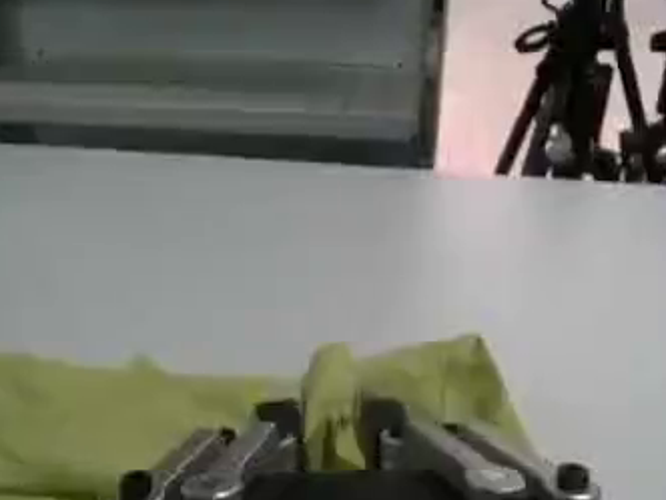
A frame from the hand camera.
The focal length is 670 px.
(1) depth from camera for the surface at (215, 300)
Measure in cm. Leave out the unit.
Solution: 37.6
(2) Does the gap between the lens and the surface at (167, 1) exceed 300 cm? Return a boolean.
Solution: False
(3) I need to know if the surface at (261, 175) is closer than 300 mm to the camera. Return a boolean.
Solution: False
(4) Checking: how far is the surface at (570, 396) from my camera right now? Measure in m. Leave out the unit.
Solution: 0.302
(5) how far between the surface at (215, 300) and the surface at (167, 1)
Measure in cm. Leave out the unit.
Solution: 115.7
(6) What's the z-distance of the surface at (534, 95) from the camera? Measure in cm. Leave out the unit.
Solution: 121.3
